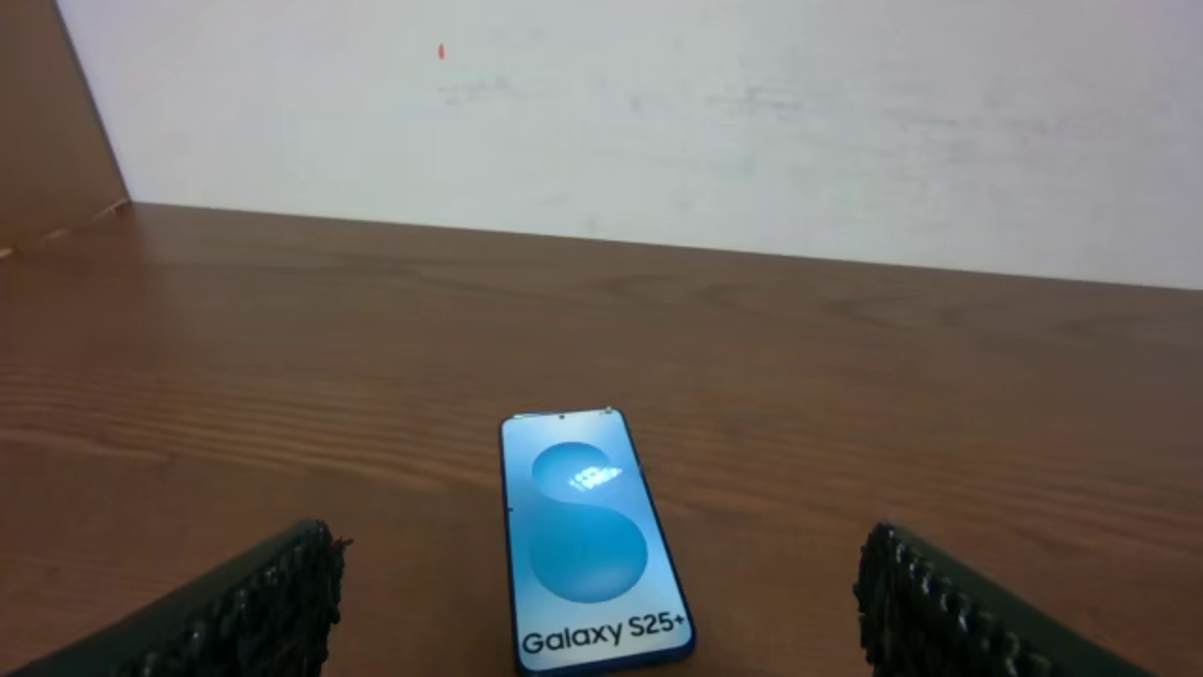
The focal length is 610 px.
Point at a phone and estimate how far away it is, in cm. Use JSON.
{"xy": [598, 608], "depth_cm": 26.1}
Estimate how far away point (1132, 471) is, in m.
0.363
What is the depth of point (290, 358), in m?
0.419
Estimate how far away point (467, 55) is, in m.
0.544
